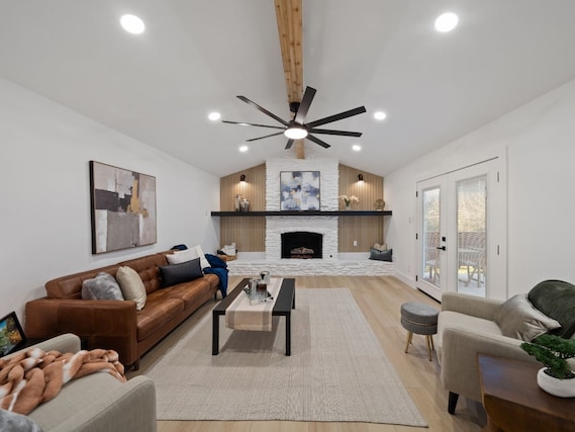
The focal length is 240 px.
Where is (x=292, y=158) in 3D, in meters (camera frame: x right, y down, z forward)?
(0.16, -1.51, 6.35)

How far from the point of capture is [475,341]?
1491 mm

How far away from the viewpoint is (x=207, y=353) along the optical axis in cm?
250

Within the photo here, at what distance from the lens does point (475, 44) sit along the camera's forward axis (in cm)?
181

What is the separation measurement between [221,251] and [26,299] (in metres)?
4.14

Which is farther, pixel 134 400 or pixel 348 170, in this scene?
pixel 348 170

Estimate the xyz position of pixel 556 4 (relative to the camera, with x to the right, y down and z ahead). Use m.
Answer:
(1.68, -1.31, 1.41)

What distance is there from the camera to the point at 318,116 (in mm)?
3625

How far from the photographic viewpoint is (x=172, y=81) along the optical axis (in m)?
2.52

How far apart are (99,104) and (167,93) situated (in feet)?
2.24

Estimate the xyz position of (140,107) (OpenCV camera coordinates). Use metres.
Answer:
(-1.65, -1.23, 2.85)

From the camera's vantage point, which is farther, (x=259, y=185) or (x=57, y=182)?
(x=259, y=185)

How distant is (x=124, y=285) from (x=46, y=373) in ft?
4.53

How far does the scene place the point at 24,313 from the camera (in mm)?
2190

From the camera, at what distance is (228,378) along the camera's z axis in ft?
6.87

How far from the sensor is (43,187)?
2341 mm

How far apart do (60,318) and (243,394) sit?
1.69m

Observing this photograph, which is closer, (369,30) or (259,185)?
(369,30)

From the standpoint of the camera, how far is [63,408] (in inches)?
47.2

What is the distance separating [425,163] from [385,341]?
315 centimetres

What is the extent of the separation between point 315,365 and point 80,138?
336 cm

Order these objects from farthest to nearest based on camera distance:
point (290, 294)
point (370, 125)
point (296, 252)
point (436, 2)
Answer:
point (296, 252) → point (370, 125) → point (290, 294) → point (436, 2)

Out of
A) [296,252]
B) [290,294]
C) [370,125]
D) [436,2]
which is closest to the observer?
[436,2]
